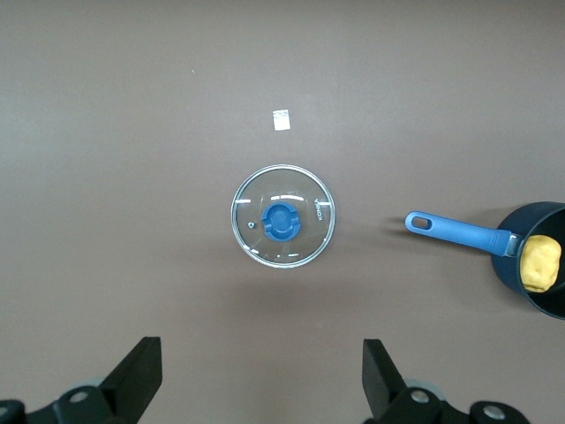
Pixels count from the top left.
Find which of the potato seen at column 540, row 264 and the spot at column 64, row 385 lies farther from the camera.
spot at column 64, row 385
Taking depth into account, what's the distance between the potato seen at column 540, row 264 and the lid seen at column 305, row 235 in millimeters? Leave out the unit.
351
The pot seen at column 512, row 278 or the spot at column 112, row 345, farther from camera?
spot at column 112, row 345
Camera distance of the spot at column 427, row 173 in millimeters? Leave out the unit.
548
